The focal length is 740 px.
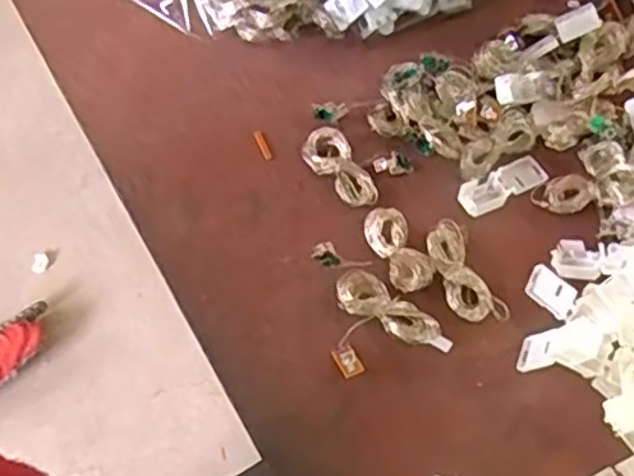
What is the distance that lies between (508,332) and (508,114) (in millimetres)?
140

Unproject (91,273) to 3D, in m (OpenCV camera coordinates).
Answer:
(-0.371, 0.060, 1.258)

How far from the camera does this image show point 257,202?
45.7 centimetres

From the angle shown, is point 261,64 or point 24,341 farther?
point 24,341

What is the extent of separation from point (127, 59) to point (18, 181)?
985 millimetres

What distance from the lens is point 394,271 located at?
42.1cm

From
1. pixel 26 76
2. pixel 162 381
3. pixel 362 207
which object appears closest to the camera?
pixel 362 207

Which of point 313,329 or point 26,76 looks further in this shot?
point 26,76

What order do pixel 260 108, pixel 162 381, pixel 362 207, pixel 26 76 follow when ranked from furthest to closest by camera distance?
pixel 26 76 → pixel 162 381 → pixel 260 108 → pixel 362 207

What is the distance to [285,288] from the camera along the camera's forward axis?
42.7 centimetres

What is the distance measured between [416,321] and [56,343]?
37.65 inches

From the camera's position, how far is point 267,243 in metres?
0.442

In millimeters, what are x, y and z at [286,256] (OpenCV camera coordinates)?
(-17, 11, 436)

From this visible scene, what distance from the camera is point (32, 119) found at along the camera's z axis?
1.451 m

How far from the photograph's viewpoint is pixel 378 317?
1.317ft

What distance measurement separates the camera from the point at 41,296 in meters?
1.264

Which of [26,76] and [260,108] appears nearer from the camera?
[260,108]

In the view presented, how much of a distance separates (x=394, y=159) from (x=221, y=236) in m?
0.112

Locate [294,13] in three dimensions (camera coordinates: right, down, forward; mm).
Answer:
(-13, -142, 490)

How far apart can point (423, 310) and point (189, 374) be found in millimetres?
810

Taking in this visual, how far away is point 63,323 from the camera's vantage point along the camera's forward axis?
1.233 metres

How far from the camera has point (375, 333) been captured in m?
0.401

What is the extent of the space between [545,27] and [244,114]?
204mm
